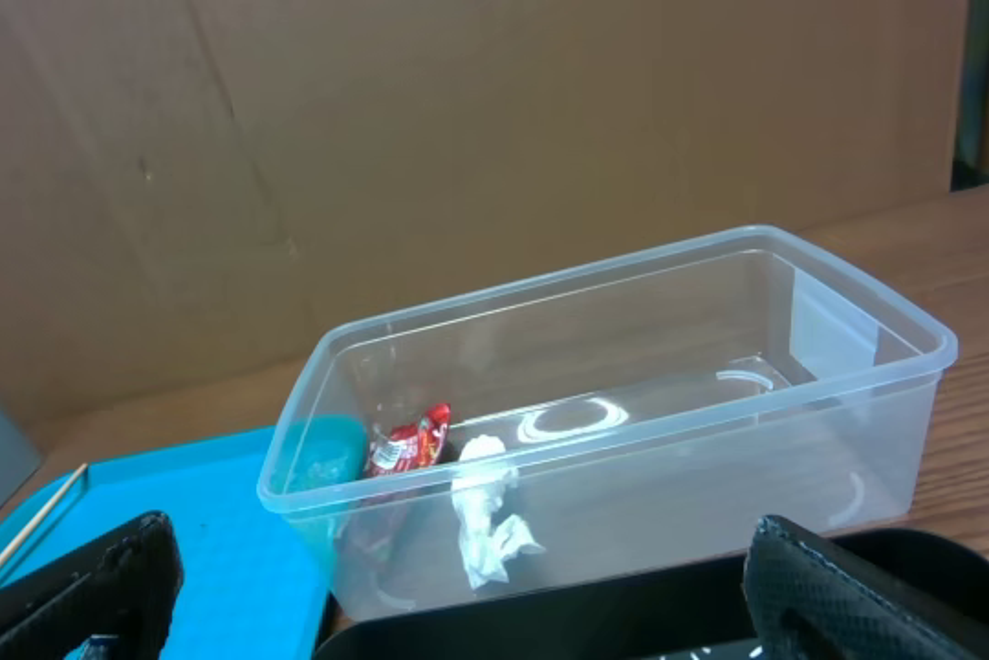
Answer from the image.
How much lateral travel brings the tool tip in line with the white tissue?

1.5 centimeters to the right.

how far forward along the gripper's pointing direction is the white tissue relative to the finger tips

14.7 centimeters.

